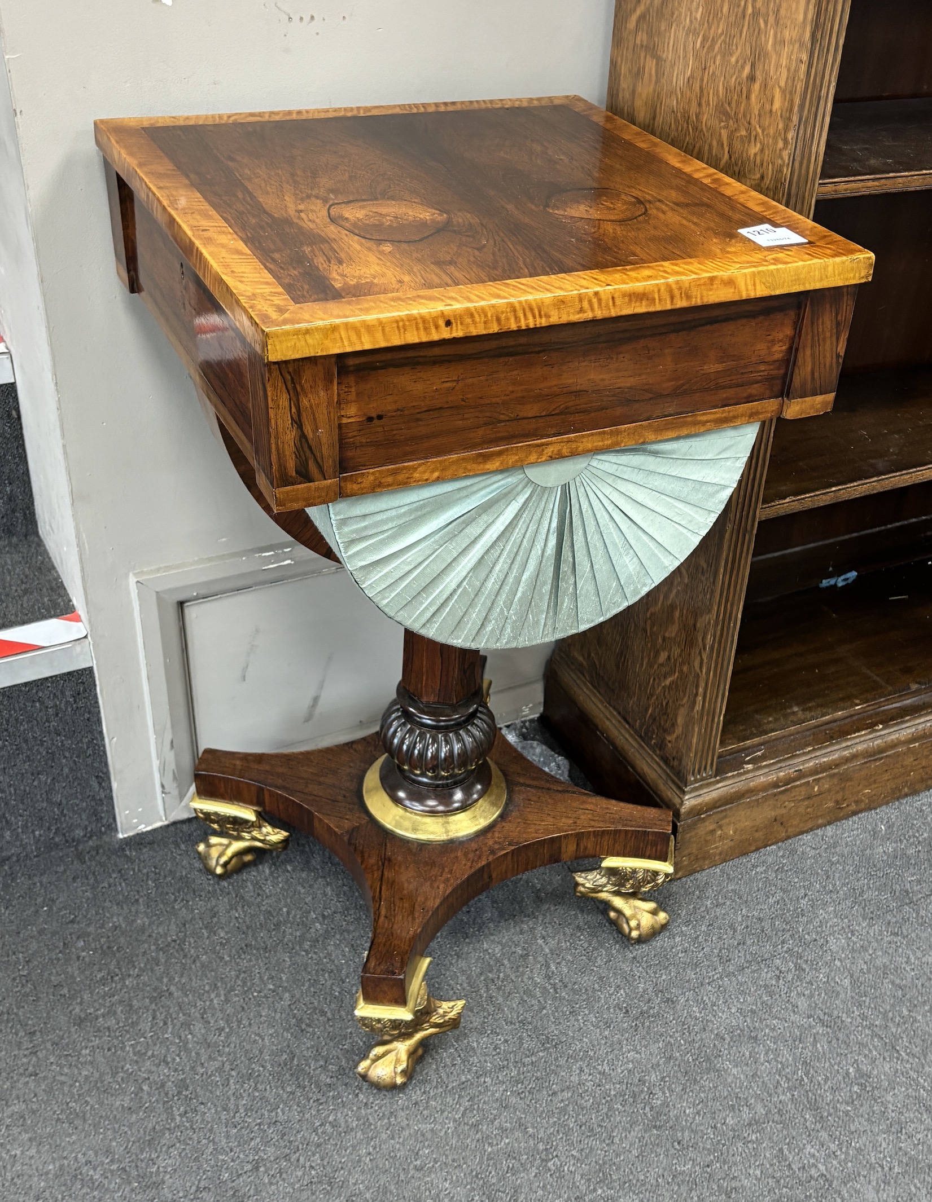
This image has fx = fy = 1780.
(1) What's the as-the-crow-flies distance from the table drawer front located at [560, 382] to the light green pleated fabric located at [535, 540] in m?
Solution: About 0.16 m
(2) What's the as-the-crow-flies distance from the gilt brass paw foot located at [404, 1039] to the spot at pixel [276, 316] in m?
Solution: About 0.76 m
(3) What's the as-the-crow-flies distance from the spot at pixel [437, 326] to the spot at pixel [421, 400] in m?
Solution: About 0.07 m
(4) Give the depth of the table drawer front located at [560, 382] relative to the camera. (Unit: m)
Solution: About 1.40 m
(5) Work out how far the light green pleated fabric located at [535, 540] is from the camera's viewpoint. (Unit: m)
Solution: About 1.50 m
